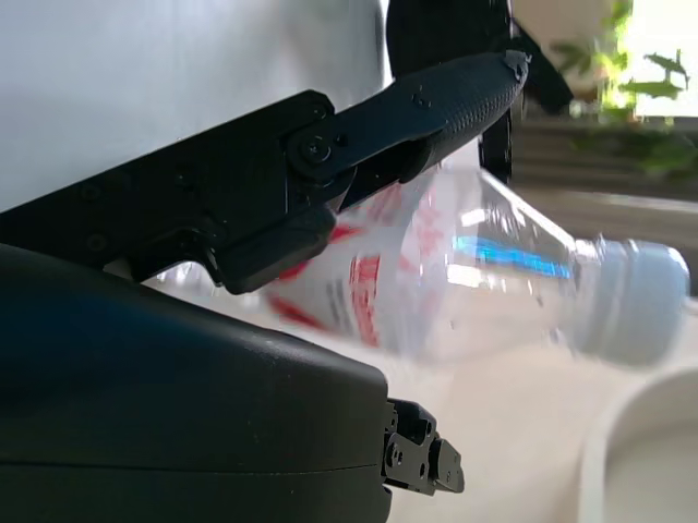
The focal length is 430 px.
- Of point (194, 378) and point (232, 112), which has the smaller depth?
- Point (194, 378).
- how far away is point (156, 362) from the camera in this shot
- 5.5 centimeters.
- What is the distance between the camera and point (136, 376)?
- 5.4 centimeters.
